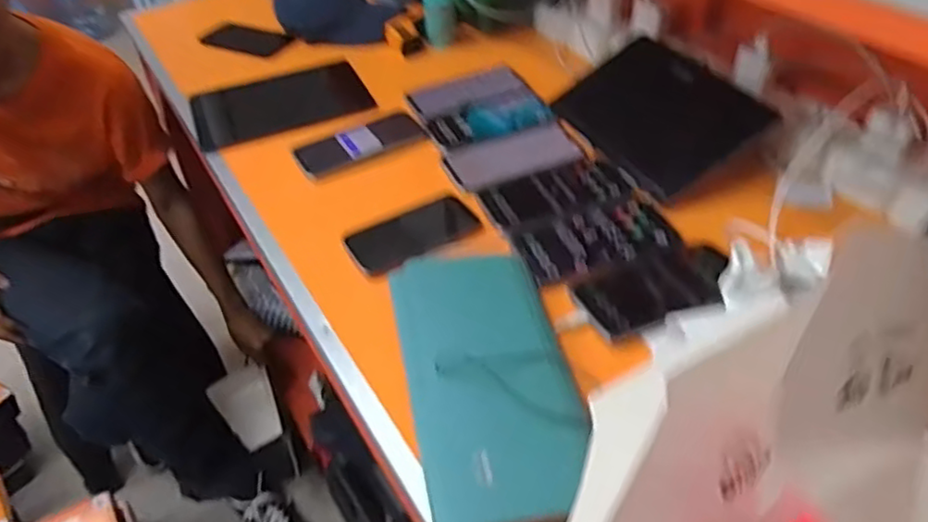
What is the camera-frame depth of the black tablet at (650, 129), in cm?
82.4
